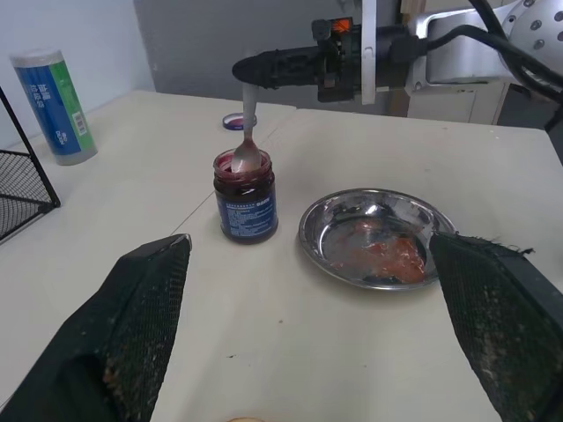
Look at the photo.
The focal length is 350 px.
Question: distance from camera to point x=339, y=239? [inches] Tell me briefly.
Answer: That's 13.3 in.

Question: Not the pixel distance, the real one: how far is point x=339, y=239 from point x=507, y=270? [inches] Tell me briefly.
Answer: They're about 10.6 in apart.

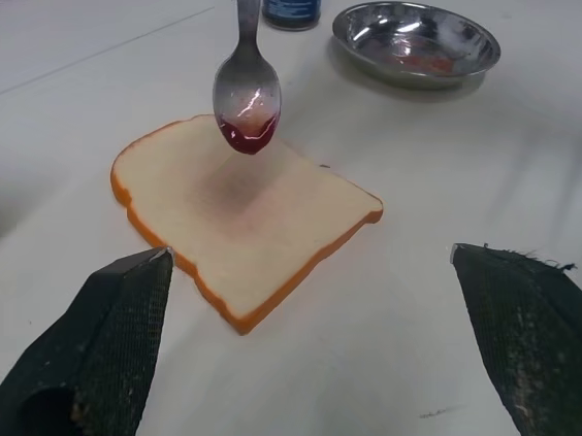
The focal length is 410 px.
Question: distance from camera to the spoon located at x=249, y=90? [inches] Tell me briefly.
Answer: That's 7.0 in.

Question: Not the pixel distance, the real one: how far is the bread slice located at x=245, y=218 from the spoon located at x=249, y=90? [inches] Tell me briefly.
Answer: They're about 2.7 in apart.

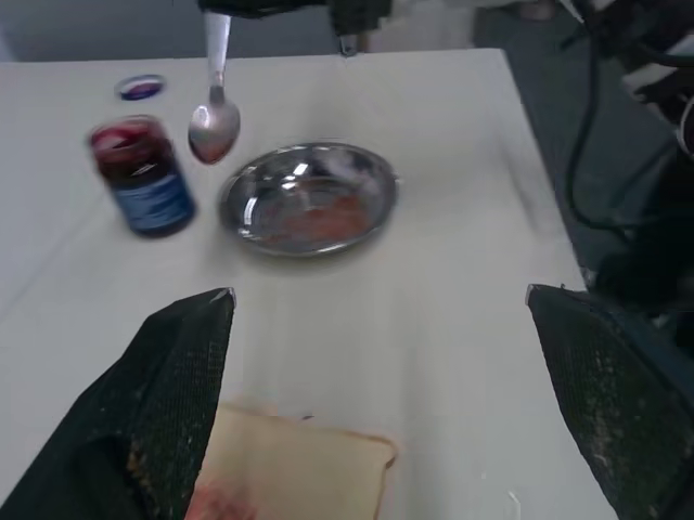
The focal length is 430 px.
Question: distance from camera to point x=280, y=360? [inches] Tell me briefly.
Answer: That's 10.1 in.

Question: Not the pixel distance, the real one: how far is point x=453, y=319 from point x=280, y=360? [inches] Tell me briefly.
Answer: They're about 4.3 in apart.

